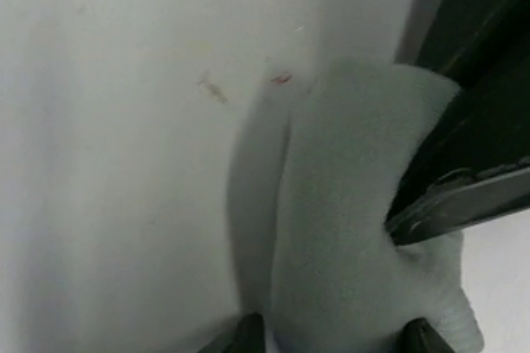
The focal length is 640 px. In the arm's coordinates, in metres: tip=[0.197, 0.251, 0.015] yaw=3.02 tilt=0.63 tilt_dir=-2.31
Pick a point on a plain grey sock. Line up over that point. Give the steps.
Plain grey sock: pixel (347, 291)
Spot straight below the gripper: (331, 331)
Error right in the image: about -0.001 m
Error up in the image: about 0.016 m
Image right, in the arm's axes = (cos(yaw), sin(yaw)) = (cos(3.02), sin(3.02)) = (-0.993, 0.121)
Image up, in the arm's axes = (-sin(yaw), cos(yaw)) = (-0.121, -0.993)
Move = error right * image right + error up * image up = -0.001 * (-0.993, 0.121) + 0.016 * (-0.121, -0.993) = (-0.001, -0.016) m
New position = tip + move = (0.197, 0.251) + (-0.001, -0.016) = (0.196, 0.235) m
Distance to move = sqrt((-0.001)^2 + (-0.016)^2) = 0.016 m
Lined up before moving (within 0.02 m)? 0.016 < 0.02, so yes
